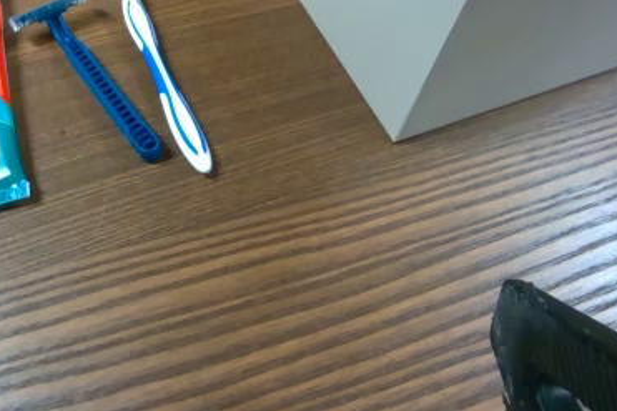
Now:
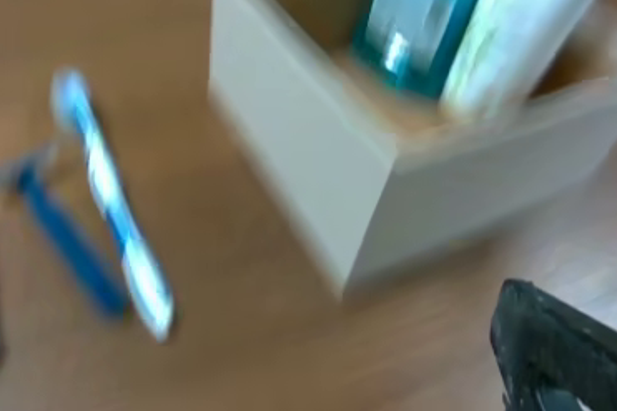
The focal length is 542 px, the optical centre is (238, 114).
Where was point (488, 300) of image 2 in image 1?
[554, 160]
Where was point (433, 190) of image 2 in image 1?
[512, 28]
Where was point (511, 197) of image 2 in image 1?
[595, 48]
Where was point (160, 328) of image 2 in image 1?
[198, 175]
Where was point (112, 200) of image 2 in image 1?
[145, 45]
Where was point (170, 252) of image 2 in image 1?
[208, 99]
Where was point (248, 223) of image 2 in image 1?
[293, 73]
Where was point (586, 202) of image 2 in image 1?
out of view
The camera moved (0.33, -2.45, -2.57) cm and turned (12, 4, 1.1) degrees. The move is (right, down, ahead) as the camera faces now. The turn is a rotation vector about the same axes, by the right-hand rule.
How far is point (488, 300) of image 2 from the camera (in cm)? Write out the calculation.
Match in image 1: (554, 160)
Lens distortion: small
Without the rotation = (554, 160) rotated by (-12, -4, -1.1) degrees = (518, 268)
Parallax in y = 268 − 300 = -32 px
Pixels from centre = 268 − 114 = 154 px
Depth = (focal length × move down − pixels from centre × move ahead) ÷ parallax = (542 × (-2.45) − 154 × (-2.57)) ÷ (-32) = (-1327.9 − (-395.78)) ÷ (-32) = -932.12 ÷ (-32) = 29.1 cm
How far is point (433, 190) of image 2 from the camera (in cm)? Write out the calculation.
Match in image 1: (512, 28)
Lens distortion: small
Without the rotation = (512, 28) rotated by (-12, -4, -1.1) degrees = (463, 139)
Parallax in y = 139 − 190 = -51 px
Pixels from centre = 139 − 114 = 25 px
Depth = (focal length × move down − pixels from centre × move ahead) ÷ parallax = (542 × (-2.45) − 25 × (-2.57)) ÷ (-51) = (-1327.9 − (-64.25)) ÷ (-51) = -1263.65 ÷ (-51) = 24.8 cm
